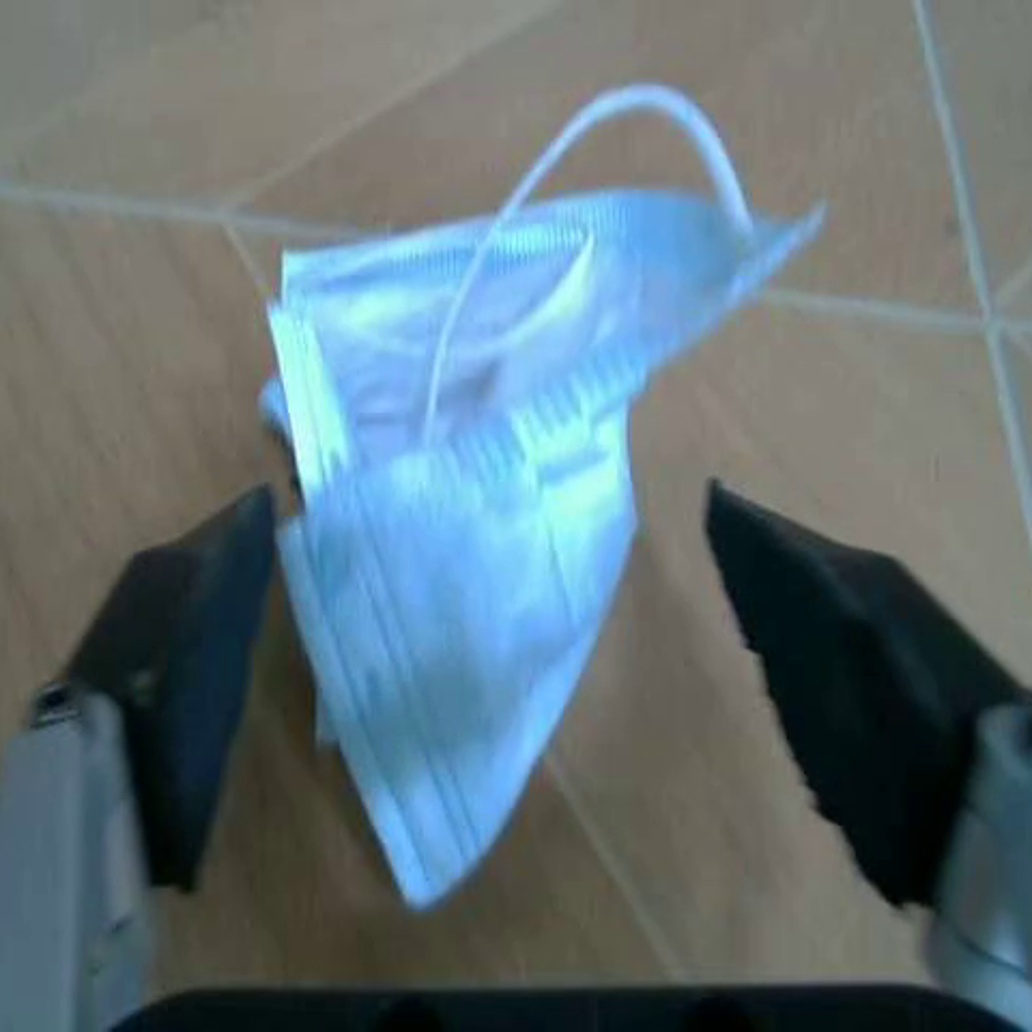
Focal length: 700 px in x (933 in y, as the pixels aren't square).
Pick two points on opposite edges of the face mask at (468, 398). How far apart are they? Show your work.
True size ≈ 16.9 cm
Edges: (314, 693), (633, 86)
Apparent size = √((633 − 314)² + (693 − 86)²) = 686 px
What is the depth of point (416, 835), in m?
0.121
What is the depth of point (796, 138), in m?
0.201
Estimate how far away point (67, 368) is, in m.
0.179
